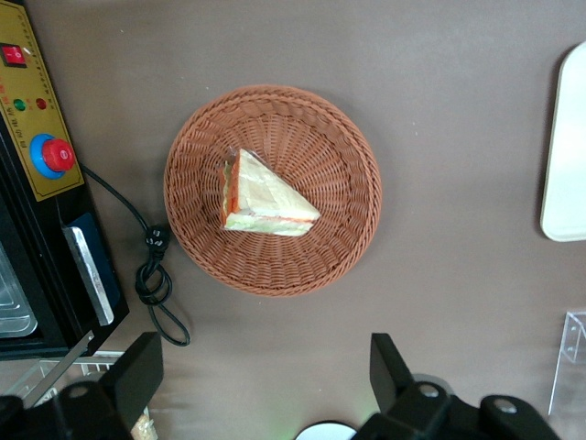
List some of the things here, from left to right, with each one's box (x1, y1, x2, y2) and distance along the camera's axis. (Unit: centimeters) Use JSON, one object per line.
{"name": "black toaster oven", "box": [0, 0, 128, 359], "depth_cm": 45.0}
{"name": "clear plastic container", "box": [0, 243, 38, 338], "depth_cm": 48.0}
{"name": "brown wicker basket", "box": [165, 85, 382, 296], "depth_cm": 48.5}
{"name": "wrapped sandwich", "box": [222, 149, 320, 236], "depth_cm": 42.5}
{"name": "white tray", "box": [541, 43, 586, 242], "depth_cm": 50.9}

